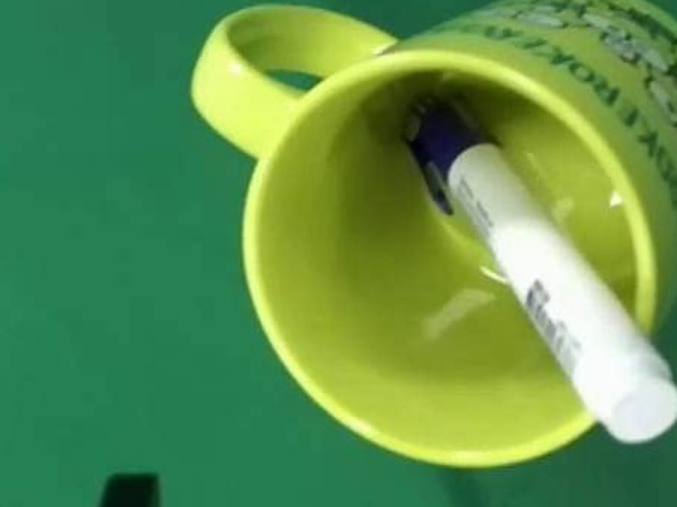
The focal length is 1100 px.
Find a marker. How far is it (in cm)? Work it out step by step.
Position in the image: (614, 368)
Edges: (512, 291), (572, 245)
Apparent size = √((572 - 512)² + (291 - 245)²) = 76 px
True size ≈ 1.4 cm
Depth = focal length · true size / apparent size = 1100 · 1.4 / 76 = 20.3 cm
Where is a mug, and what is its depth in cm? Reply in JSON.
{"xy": [581, 75], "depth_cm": 20.6}
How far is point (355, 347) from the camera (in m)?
0.257
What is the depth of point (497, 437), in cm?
23.4
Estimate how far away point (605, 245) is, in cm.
25.8
